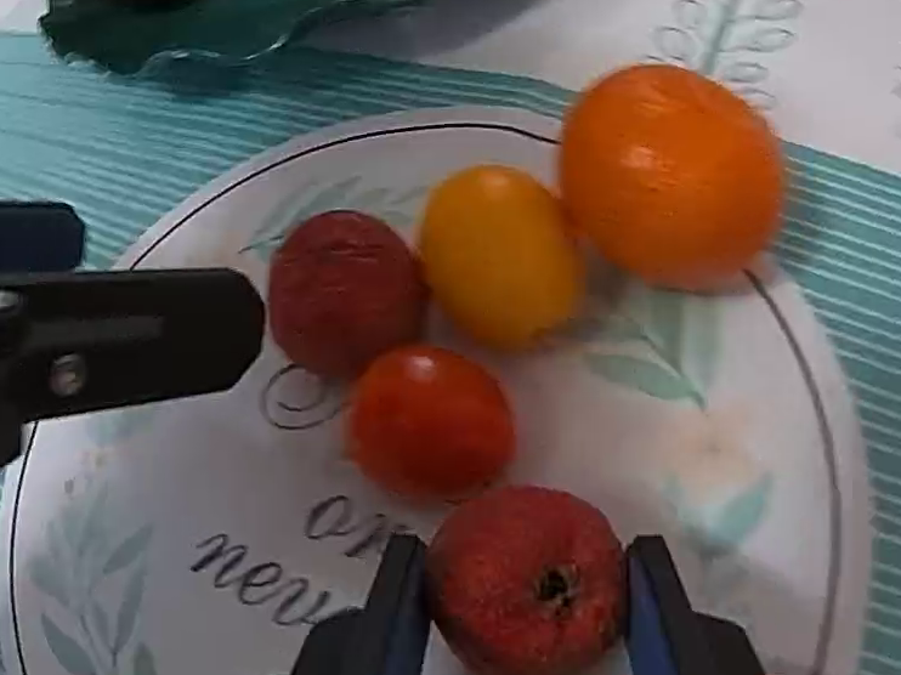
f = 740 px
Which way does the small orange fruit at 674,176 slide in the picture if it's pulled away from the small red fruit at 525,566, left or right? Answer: right
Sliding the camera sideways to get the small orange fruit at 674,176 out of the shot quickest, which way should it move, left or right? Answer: left
